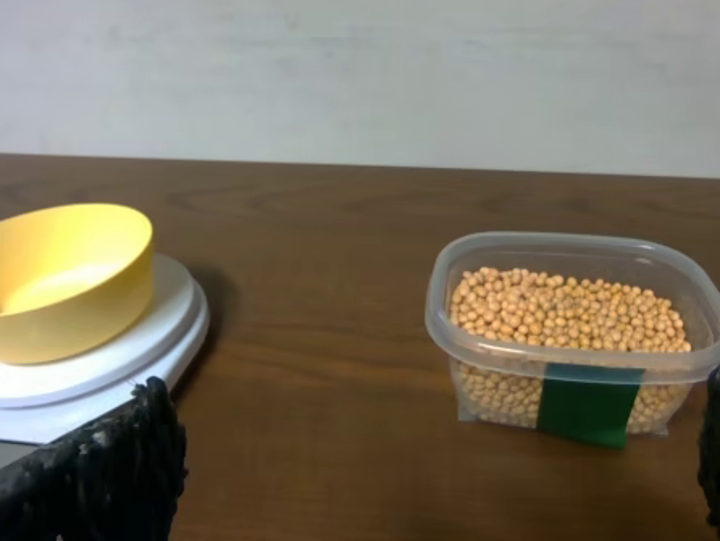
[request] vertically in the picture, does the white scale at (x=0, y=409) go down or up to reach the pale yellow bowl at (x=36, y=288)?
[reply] Up
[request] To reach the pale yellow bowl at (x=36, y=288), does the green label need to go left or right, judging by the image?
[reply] Left
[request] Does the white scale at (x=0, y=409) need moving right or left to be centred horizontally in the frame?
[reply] Right
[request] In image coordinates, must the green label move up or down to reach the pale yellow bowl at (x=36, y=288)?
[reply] Up
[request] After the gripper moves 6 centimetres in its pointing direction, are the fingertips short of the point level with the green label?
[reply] Yes
